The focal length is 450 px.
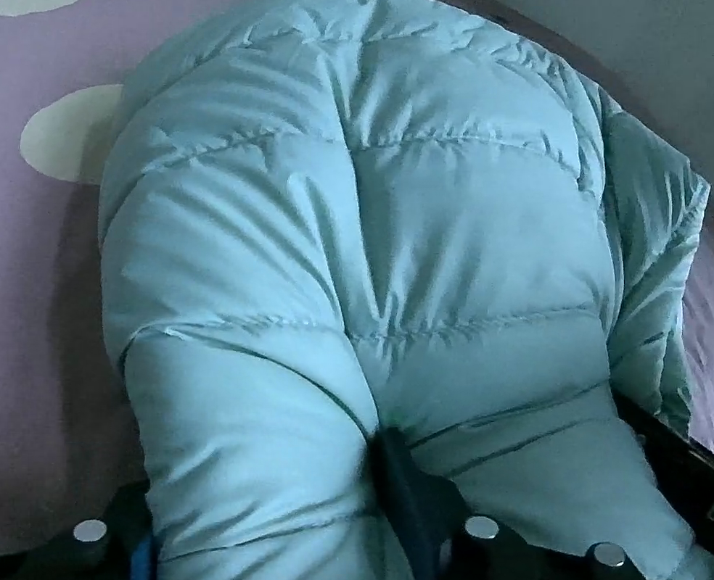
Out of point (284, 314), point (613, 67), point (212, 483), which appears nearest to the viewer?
point (212, 483)

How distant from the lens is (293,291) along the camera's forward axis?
107 mm

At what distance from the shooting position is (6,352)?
0.370 ft

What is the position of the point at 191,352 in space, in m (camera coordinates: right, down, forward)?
(-0.036, 0.013, 0.092)

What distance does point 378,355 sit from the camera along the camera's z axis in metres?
0.12

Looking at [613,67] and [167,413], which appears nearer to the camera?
[167,413]

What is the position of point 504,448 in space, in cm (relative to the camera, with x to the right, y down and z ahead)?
(4.5, 4.5, 12.1)

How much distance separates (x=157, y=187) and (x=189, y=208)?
13 mm

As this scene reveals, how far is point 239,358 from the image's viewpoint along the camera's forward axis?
94 mm

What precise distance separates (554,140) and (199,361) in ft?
0.49

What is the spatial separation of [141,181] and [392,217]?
0.234 ft

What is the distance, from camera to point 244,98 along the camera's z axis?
0.12 meters

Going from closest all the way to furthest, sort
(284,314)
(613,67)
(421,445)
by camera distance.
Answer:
(284,314) < (421,445) < (613,67)

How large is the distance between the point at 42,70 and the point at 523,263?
10.82 inches

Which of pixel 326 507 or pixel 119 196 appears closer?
pixel 326 507

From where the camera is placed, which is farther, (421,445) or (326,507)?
(421,445)

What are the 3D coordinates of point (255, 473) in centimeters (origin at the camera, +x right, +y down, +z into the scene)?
(-1.9, 3.6, 8.1)

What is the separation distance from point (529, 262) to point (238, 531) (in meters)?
0.11

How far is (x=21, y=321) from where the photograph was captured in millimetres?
120

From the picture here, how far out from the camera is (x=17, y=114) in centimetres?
17.2

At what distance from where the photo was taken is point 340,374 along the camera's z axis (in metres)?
0.11

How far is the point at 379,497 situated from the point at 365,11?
0.562 feet

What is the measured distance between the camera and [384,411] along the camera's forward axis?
12.1 centimetres
